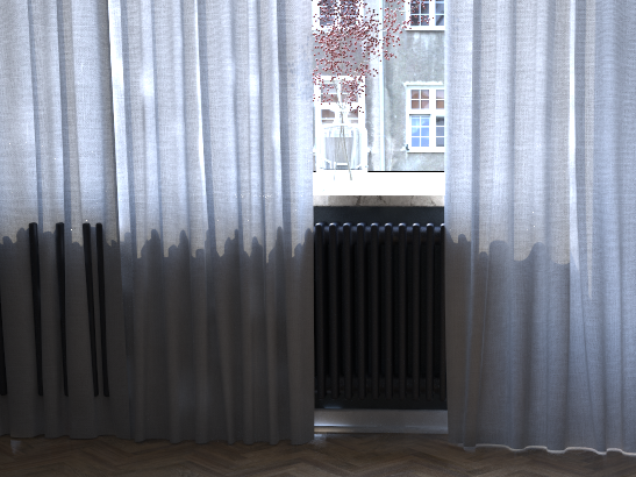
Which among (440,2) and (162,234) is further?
(440,2)

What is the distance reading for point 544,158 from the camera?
330 cm

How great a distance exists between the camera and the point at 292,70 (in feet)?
11.0

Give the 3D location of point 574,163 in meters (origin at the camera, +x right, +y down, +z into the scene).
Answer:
(0.82, -0.24, 3.29)

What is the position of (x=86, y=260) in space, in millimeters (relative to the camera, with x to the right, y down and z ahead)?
(-777, 76, 3568)

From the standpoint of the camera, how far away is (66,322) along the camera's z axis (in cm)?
355

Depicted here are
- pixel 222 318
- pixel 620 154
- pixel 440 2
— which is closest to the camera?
pixel 620 154

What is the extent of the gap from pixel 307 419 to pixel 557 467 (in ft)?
2.83

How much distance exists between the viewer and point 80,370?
11.6 feet

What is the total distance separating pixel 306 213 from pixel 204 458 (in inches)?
34.1

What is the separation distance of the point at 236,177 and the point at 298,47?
47 centimetres

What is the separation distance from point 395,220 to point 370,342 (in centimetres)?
44

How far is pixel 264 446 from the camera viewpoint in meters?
3.46

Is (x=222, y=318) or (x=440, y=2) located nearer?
(x=222, y=318)

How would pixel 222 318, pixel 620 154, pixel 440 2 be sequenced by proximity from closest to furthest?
pixel 620 154, pixel 222 318, pixel 440 2

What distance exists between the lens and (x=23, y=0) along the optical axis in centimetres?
355

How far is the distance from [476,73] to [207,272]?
1.10 m

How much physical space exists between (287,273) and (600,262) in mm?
1017

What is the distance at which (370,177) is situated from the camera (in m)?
3.75

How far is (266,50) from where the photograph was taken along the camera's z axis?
3357 millimetres

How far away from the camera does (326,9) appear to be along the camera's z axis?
3.76 meters

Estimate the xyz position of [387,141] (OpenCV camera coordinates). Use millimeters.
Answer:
(254, -349, 3760)
